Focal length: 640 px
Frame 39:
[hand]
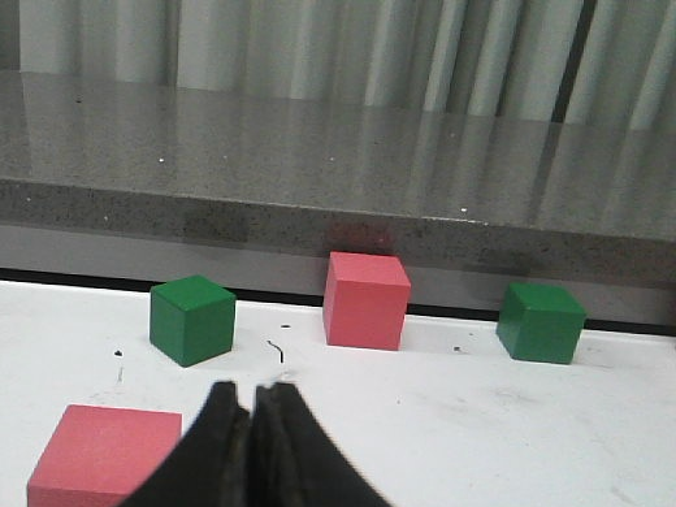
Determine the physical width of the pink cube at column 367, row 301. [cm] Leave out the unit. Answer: 6.9
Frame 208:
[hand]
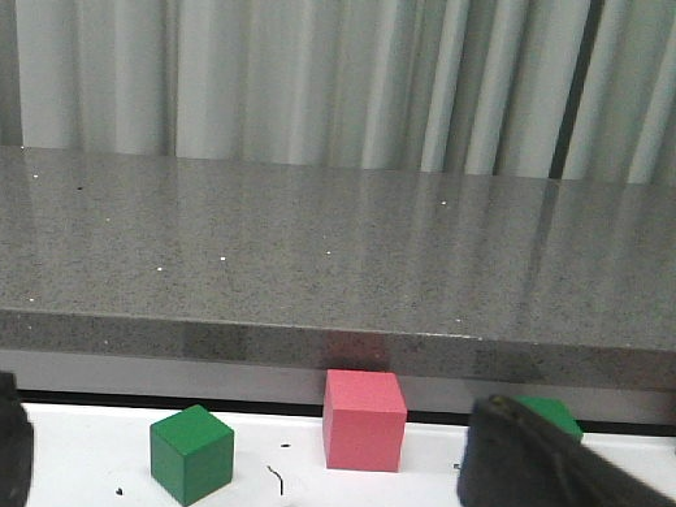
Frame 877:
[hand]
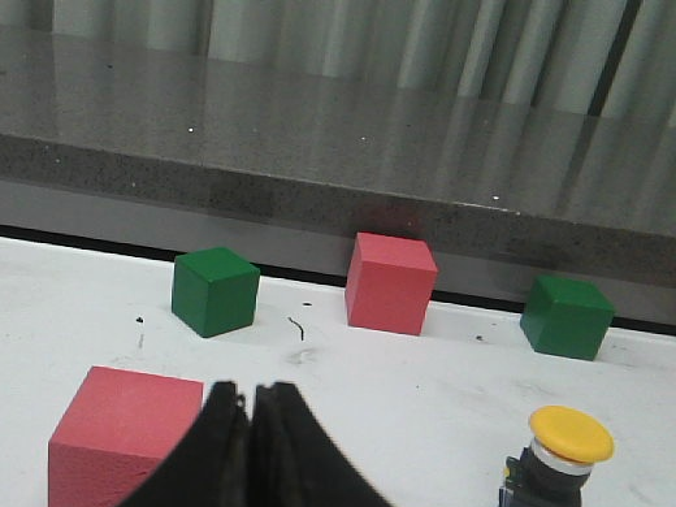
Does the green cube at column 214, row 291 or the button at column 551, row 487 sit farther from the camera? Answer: green cube
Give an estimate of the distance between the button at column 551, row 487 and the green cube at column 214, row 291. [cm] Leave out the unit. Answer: 24.8
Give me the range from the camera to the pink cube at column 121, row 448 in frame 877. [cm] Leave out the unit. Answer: 27.4
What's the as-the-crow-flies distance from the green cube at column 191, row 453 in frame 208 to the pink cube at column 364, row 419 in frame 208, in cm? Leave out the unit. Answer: 14.2
